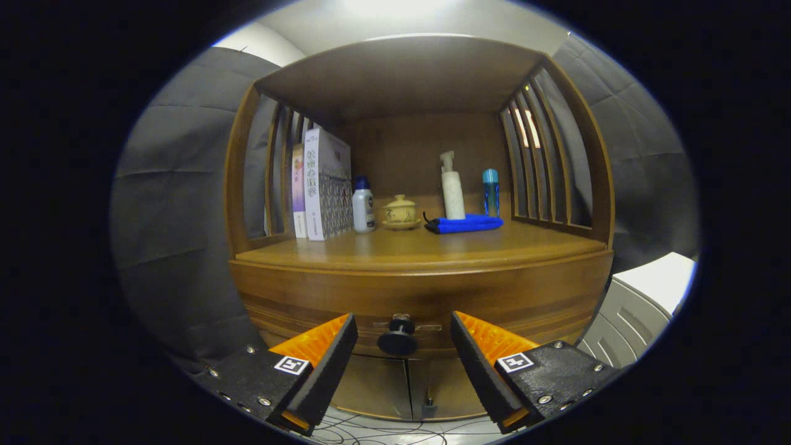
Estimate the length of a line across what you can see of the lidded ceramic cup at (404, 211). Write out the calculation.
Real size ≈ 6.7 cm
Edges: (384, 211), (416, 211)
Size in pixels = 416 - 384 = 32 px
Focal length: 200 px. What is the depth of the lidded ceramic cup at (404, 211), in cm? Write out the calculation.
Depth = focal length · real size / size in pixels = 200 · 6.7 / 32 = 41.9 cm
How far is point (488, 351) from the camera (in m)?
0.08
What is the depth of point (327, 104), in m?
0.38
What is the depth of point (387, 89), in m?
0.35
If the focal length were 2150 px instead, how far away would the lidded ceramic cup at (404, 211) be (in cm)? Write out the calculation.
Depth = focal length · real size / size in pixels = 2150 · 6.7 / 32 = 450.2 cm
